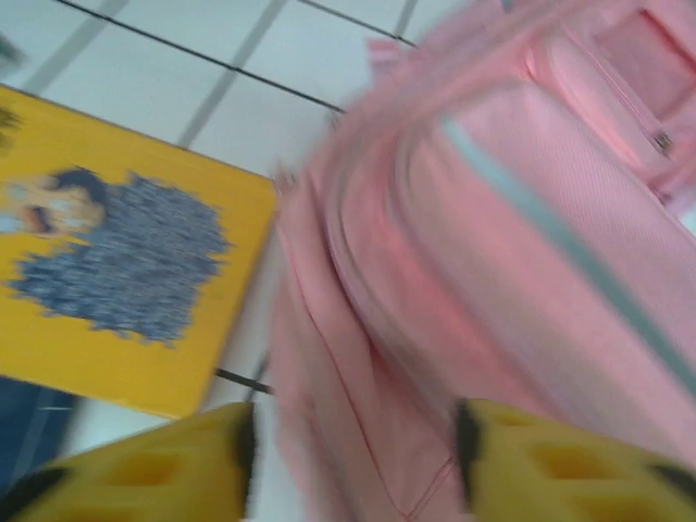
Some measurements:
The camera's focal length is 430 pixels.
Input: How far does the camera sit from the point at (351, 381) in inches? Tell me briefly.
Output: 7.1 inches from the camera.
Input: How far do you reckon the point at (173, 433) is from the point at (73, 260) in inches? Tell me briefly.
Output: 6.8 inches or so.
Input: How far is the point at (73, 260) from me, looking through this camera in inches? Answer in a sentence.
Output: It's about 8.2 inches away.
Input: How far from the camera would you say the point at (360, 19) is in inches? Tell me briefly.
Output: About 14.2 inches.
